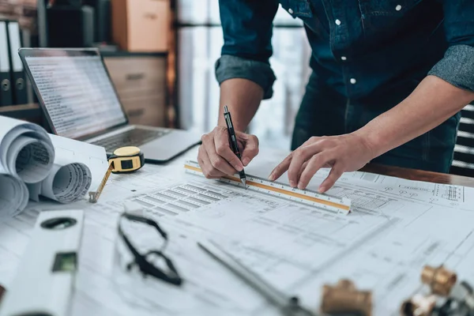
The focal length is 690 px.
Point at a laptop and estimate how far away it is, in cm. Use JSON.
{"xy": [93, 105], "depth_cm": 156.6}
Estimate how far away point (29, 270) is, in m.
0.914
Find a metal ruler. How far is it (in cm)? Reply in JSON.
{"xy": [282, 190], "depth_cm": 120.3}
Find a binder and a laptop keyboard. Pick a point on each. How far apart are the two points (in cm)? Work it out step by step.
Binder: at (16, 65), depth: about 212.0 cm
Laptop keyboard: at (130, 138), depth: about 155.6 cm
Difference in the image plane: about 49.7 cm
Depth difference = 212.0 - 155.6 = 56.4 cm
Straight-line distance = sqrt(difference in the image plane^2 + depth difference^2) = sqrt(49.7^2 + 56.4^2) = 75.2 cm
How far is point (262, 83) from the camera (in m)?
1.593
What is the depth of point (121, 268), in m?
0.953
